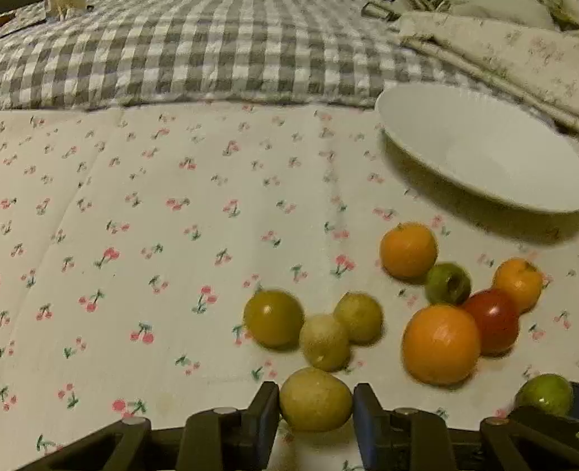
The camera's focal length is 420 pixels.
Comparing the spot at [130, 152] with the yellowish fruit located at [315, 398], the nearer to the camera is the yellowish fruit located at [315, 398].
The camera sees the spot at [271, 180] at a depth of 31.6 centimeters.
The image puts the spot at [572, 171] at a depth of 32.8 centimeters.
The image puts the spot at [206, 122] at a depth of 38.3 centimeters.
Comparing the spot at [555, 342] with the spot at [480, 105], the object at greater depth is the spot at [480, 105].
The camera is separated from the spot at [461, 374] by 18.6 centimeters.
